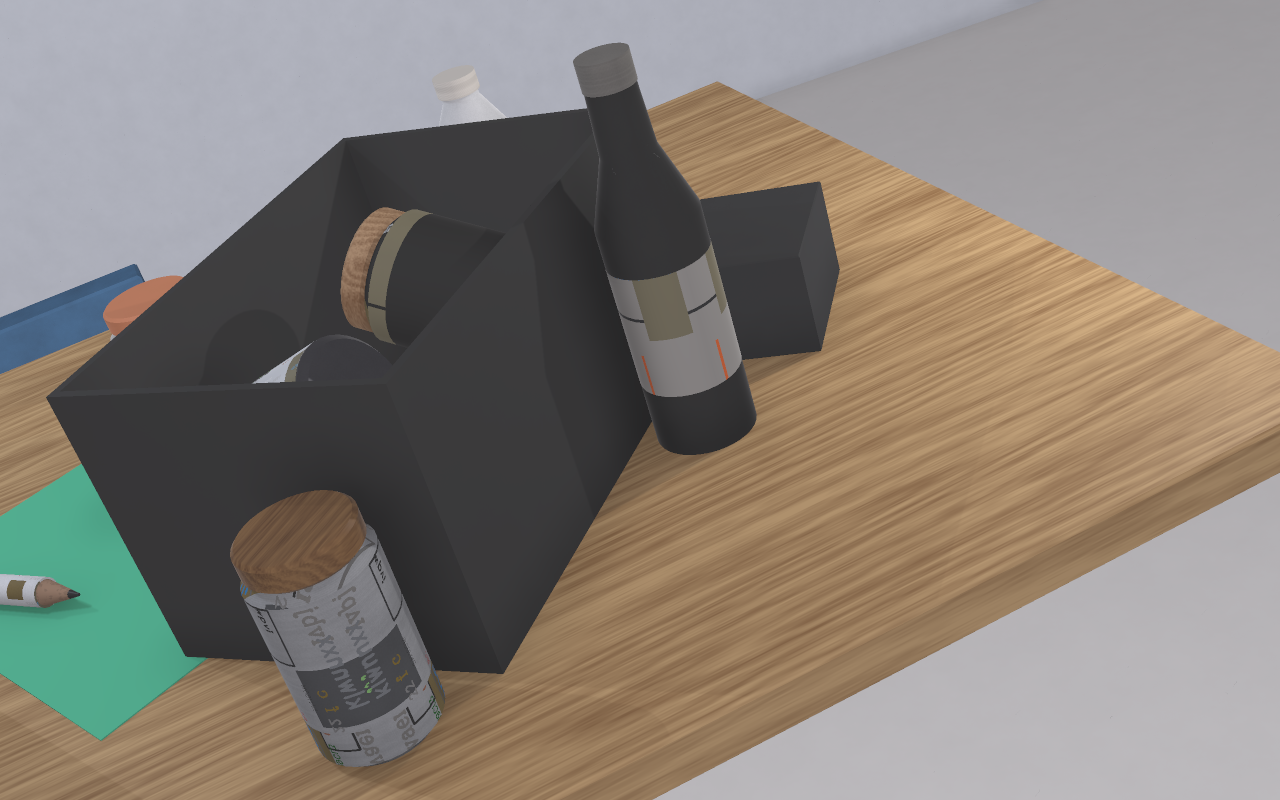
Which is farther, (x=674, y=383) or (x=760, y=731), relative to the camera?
(x=674, y=383)

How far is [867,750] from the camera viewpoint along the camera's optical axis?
70.51 inches

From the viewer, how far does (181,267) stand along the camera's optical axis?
3566mm

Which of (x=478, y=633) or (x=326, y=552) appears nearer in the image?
(x=326, y=552)

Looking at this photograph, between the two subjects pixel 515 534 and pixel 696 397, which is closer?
pixel 515 534

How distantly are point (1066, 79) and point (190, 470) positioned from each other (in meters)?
2.916

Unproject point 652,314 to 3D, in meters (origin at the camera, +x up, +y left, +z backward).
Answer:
(0.046, -0.007, -0.826)

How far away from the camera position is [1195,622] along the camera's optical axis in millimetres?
1828

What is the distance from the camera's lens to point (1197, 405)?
786 mm

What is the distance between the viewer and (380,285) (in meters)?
0.836

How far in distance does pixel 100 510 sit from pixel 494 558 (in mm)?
384

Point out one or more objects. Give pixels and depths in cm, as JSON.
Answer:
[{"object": "box", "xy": [775, 267], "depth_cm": 90.8}, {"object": "jar", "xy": [338, 628], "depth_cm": 67.0}]

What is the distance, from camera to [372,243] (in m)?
0.844

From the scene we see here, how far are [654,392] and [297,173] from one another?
283.9 cm

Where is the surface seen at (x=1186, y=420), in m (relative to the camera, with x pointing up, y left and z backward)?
(-0.010, -0.279, -0.778)

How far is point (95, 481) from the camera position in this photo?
0.772 metres

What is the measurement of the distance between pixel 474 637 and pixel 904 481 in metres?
0.237

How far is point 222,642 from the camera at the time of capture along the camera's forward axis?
2.667 feet
